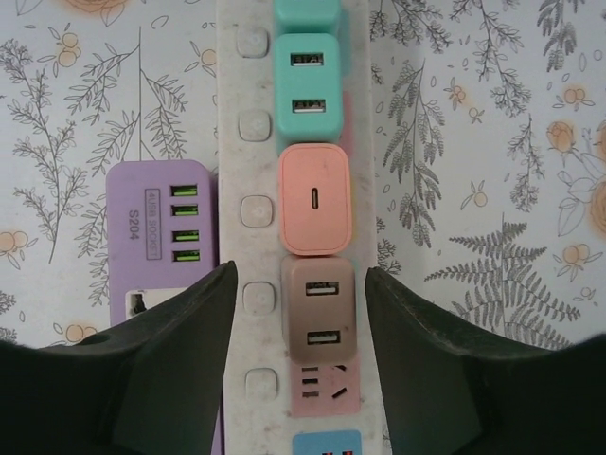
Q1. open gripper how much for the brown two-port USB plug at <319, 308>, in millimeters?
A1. about 26 millimeters

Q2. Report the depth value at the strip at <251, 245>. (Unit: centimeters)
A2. about 18.0 centimeters

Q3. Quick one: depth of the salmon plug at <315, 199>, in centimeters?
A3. about 14.1 centimeters

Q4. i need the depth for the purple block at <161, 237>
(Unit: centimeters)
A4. about 17.6 centimeters

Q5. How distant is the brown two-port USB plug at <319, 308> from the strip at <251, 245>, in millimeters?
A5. about 57 millimeters

